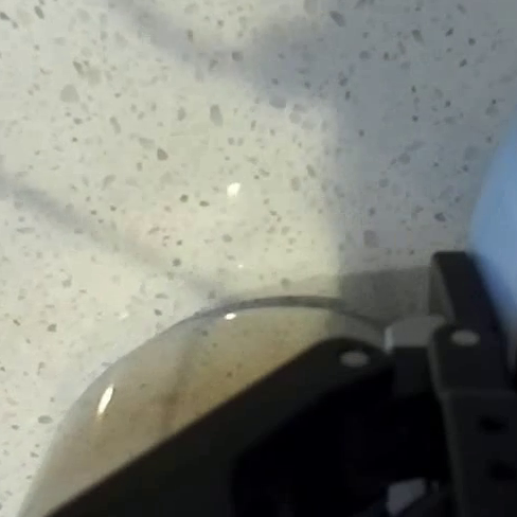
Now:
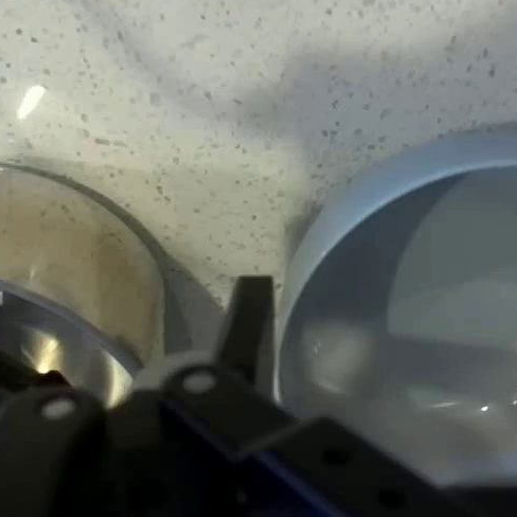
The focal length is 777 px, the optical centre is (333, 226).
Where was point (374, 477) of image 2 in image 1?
on the gripper
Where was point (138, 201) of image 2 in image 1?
hidden
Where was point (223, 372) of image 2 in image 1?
on the gripper
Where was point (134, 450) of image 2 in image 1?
on the gripper
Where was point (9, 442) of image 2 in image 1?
on the gripper
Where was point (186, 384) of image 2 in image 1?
on the gripper
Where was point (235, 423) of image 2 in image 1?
on the gripper
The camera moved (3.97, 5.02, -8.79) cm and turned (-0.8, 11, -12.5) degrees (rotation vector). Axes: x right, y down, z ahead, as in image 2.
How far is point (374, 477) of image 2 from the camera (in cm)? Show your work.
Same point in image 1: it moves with the camera, so can't triangulate
Depth by eye ≈ 8.8 cm
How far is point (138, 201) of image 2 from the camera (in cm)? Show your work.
Same point in image 1: hidden, so can't triangulate
Depth by eye ≈ 34.0 cm
